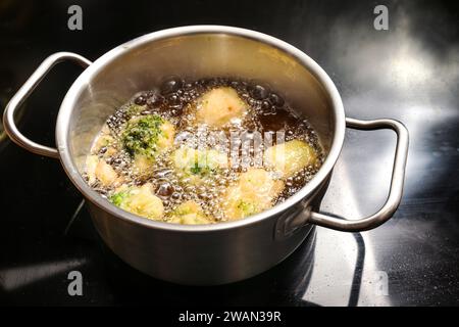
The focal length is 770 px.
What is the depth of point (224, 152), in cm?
56.4
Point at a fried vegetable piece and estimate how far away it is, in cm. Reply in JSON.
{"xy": [251, 194], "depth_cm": 53.2}
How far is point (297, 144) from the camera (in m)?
0.56
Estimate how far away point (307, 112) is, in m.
0.58
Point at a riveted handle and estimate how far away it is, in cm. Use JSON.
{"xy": [394, 182], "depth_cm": 49.4}
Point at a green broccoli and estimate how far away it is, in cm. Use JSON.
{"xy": [147, 136], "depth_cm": 55.7}
